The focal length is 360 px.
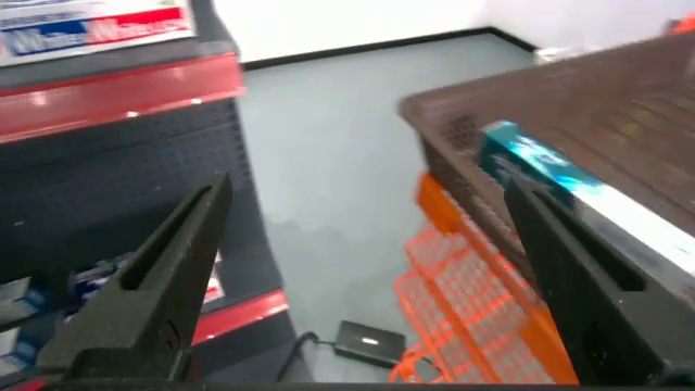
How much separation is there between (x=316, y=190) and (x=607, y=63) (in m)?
1.38

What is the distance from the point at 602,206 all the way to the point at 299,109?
2080 millimetres

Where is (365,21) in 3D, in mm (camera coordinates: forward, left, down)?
(2859, -159, -1404)

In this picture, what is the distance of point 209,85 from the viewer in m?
0.35

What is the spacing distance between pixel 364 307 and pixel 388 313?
0.09 m

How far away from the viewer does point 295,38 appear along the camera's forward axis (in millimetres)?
2745

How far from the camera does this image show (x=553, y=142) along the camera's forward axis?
47.3cm

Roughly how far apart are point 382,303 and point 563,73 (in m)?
1.05

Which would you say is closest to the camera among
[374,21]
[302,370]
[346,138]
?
[302,370]

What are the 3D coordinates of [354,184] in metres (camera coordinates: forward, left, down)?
(1.789, -0.044, -0.056)

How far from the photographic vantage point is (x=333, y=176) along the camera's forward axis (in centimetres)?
182.6

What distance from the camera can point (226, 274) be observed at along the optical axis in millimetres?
675

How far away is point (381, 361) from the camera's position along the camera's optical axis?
1.07 m

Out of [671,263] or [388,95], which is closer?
[671,263]

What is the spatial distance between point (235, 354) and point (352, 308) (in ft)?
1.46

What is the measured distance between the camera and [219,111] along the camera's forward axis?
71.0 cm

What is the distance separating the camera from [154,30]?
448mm

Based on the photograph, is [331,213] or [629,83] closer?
[629,83]

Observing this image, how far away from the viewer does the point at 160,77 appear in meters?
0.33

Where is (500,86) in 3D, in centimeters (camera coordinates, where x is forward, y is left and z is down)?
(42.8, -18.6, -13.2)

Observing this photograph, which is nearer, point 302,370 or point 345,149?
point 302,370

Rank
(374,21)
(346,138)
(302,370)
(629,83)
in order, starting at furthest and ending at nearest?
(374,21)
(346,138)
(302,370)
(629,83)

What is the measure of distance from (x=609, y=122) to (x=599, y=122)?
0.043 ft
